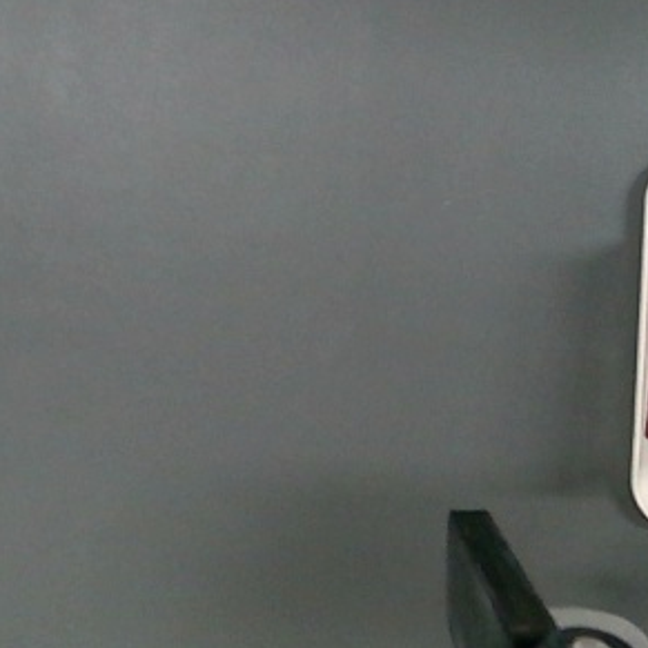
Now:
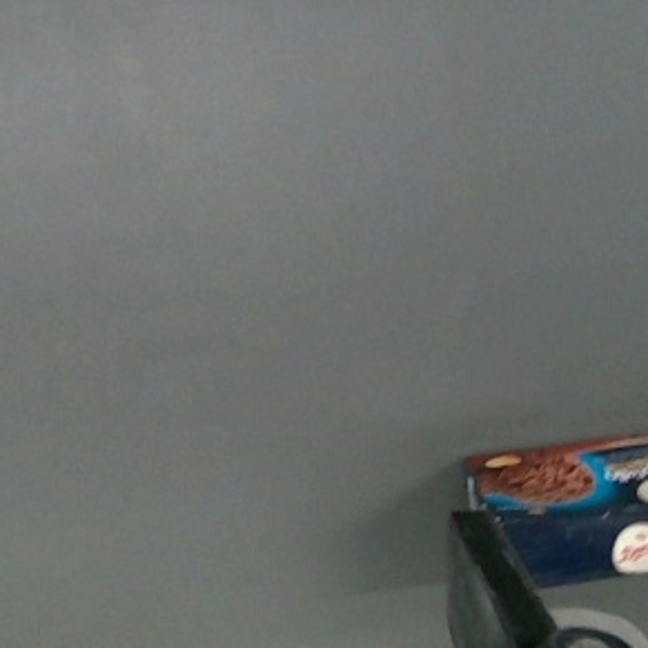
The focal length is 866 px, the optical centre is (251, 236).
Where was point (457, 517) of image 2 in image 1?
on the gripper
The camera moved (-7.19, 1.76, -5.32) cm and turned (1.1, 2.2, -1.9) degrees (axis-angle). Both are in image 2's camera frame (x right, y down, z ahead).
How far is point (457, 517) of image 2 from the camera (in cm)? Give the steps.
Same point in image 1: it moves with the camera, so can't triangulate
Estimated depth ≈ 14.2 cm
